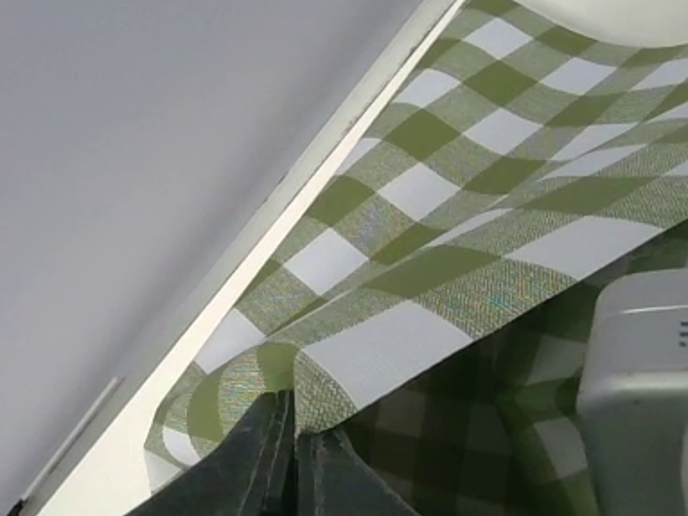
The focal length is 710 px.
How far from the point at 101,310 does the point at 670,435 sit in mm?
469

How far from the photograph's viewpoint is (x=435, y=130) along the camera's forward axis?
0.37 m

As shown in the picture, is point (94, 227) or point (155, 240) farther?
point (155, 240)

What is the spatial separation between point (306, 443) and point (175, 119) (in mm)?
349

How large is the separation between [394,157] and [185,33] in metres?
0.13

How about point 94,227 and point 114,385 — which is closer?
point 94,227

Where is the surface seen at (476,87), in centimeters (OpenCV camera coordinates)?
(6.8, -8.7, 37.8)

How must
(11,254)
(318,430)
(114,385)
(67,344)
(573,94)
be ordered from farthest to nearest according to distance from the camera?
1. (114,385)
2. (67,344)
3. (11,254)
4. (573,94)
5. (318,430)

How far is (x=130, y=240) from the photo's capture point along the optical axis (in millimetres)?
475

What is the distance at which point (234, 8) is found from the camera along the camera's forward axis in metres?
0.40

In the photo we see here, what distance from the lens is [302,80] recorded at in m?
0.47

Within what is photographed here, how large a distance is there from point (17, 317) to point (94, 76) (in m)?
0.18

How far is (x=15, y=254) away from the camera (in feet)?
1.40

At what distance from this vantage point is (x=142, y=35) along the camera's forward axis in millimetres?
375

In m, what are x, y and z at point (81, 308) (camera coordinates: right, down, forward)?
(-0.186, 0.036, 0.493)

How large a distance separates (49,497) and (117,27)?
425mm

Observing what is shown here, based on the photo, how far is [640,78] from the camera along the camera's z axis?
338 millimetres

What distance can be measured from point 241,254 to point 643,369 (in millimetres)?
420

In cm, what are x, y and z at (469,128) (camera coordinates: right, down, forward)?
(6.2, -6.3, 36.3)

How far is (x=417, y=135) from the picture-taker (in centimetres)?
36.6

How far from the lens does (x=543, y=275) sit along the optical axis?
6.81 inches

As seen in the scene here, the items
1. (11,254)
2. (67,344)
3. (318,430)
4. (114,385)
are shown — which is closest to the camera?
(318,430)

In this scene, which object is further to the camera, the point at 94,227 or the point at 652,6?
the point at 94,227
